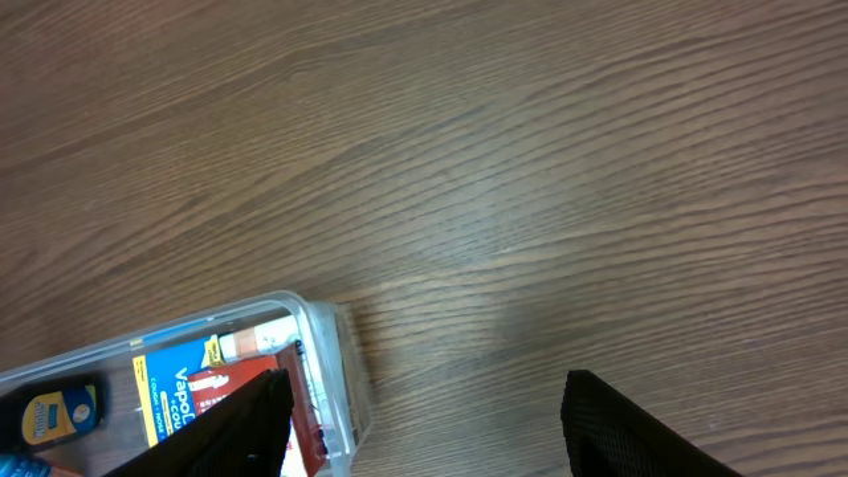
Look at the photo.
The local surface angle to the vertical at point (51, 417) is 1°.
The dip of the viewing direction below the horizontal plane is 79°.
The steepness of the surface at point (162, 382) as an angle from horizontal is 3°.
